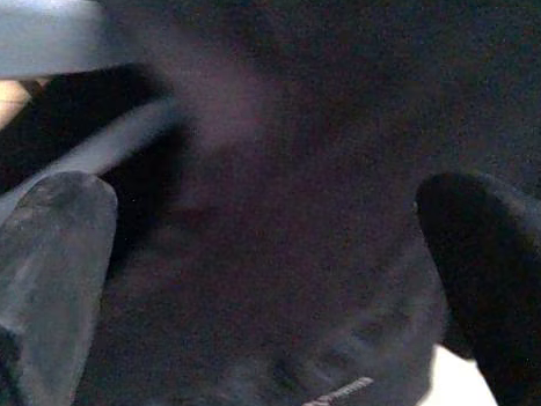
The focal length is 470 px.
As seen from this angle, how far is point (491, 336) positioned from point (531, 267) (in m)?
0.013

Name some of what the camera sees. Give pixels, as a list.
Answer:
- black cloth [349,105]

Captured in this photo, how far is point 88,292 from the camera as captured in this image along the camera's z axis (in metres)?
0.076

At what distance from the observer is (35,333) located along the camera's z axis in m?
0.059

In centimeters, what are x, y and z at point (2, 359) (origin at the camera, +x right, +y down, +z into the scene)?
(-3.4, 2.0, 5.6)

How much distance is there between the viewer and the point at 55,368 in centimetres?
6.3

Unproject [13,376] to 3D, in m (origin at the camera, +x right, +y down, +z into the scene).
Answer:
(-0.033, 0.022, 0.057)

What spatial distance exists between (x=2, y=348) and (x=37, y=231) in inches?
0.77

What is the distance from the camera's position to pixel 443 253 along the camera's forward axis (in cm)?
9.3

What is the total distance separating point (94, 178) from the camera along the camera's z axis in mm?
89

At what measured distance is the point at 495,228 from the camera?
0.260ft

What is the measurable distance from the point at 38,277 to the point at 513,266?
2.86 inches

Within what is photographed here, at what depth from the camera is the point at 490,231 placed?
0.080 meters

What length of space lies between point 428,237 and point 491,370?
1.28 inches

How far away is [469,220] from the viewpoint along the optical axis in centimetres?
8.7
